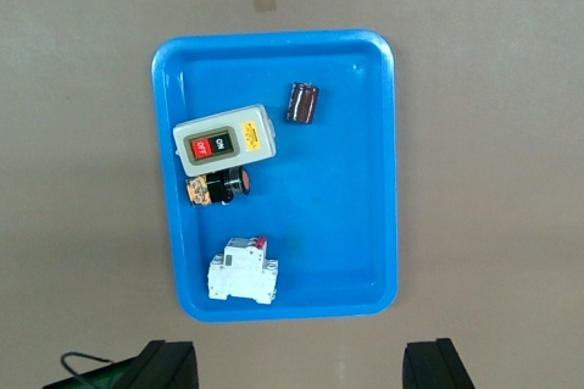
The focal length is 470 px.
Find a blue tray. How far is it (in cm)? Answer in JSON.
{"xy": [322, 199], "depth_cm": 57.3}
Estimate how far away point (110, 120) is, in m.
0.547
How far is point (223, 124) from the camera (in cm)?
49.9
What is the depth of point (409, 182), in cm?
57.1
